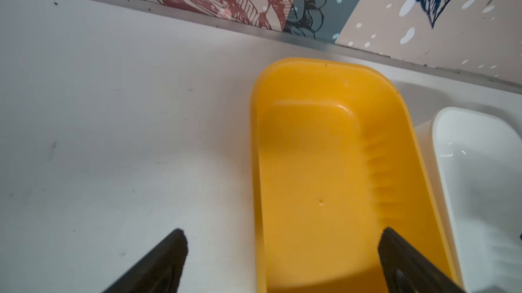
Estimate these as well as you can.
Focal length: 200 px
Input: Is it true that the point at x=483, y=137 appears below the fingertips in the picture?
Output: no
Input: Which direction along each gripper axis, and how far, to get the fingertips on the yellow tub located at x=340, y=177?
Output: 6.8 cm right; 6.3 cm down; 11.2 cm forward
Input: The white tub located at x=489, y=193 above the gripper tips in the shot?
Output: yes
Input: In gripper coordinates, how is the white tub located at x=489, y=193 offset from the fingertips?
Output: 29.0 cm right; 11.6 cm down; 13.9 cm forward
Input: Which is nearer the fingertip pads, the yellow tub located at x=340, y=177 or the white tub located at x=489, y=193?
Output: yellow tub
